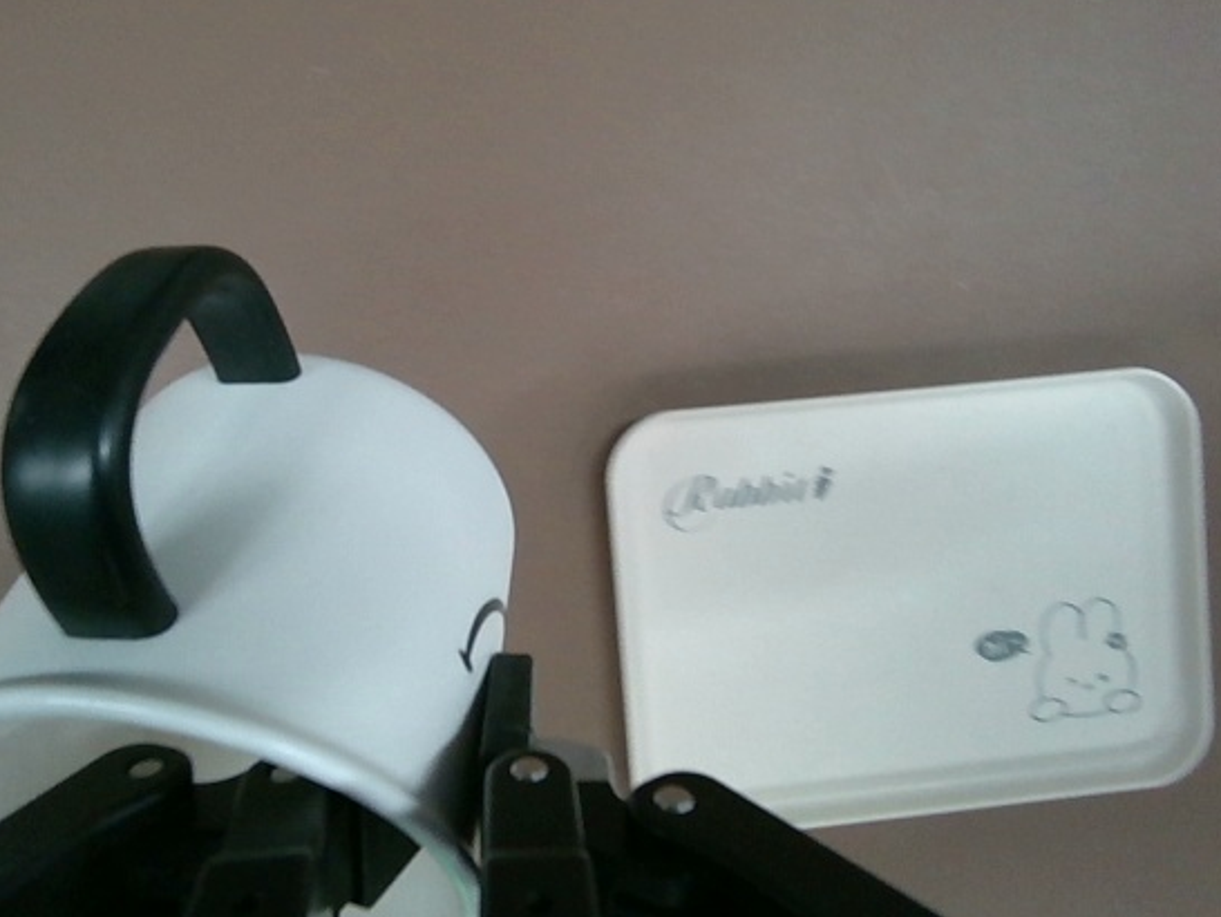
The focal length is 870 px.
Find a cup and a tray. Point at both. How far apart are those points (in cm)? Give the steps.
Cup: pixel (267, 555), depth ≈ 13.0 cm
Tray: pixel (904, 600), depth ≈ 44.6 cm
Offset in the image plane ≈ 24.7 cm
Depth offset = 44.6 - 13.0 = 31.6 cm
Straight-line distance = √(offset in the image plane² + depth offset²) = √(24.7² + 31.6²) = 40.1 cm
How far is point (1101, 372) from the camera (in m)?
0.45
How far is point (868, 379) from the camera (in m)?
0.44
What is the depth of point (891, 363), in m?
0.44
